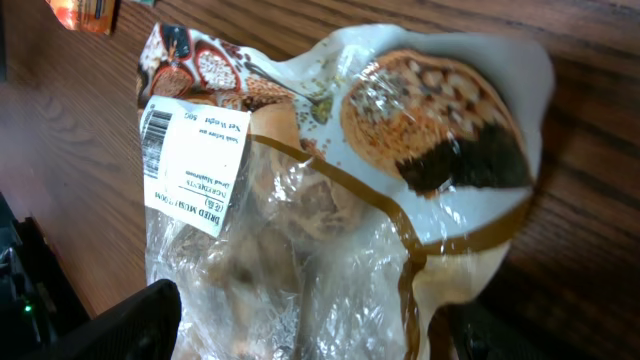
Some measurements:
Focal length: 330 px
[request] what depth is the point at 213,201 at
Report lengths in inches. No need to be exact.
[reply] 4
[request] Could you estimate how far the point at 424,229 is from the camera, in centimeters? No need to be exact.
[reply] 8
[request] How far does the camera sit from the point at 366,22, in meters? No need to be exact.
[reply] 0.10
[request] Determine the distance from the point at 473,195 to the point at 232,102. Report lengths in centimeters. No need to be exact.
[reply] 7
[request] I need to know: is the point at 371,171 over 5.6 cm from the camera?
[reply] Yes.
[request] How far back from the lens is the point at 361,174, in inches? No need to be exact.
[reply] 3
